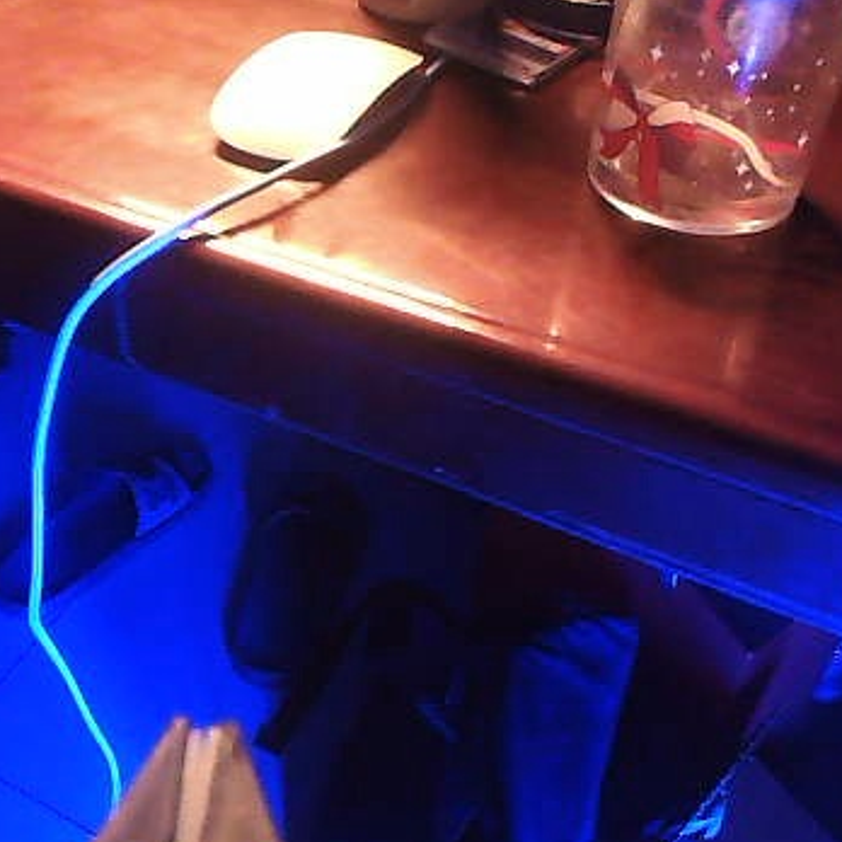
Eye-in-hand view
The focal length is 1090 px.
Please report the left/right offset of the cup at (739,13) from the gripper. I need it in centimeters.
Right by 13.9 centimeters.
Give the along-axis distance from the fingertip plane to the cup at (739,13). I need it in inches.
Around 11.0 inches.
